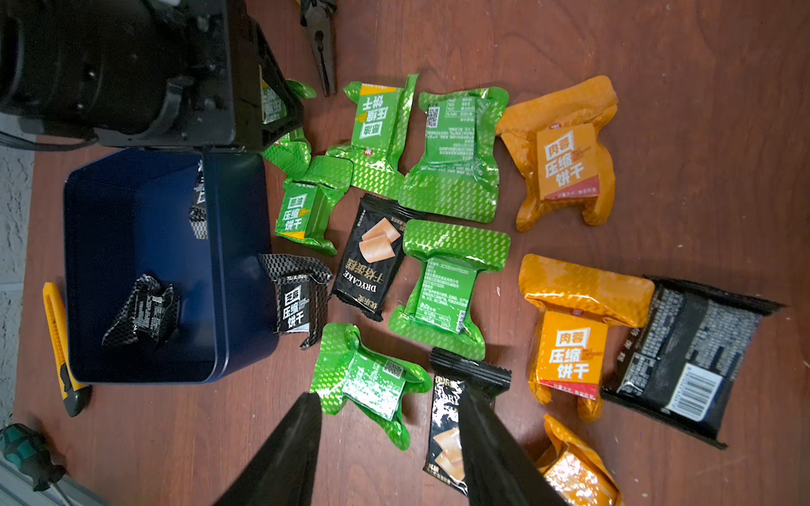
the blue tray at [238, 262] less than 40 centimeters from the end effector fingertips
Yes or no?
yes
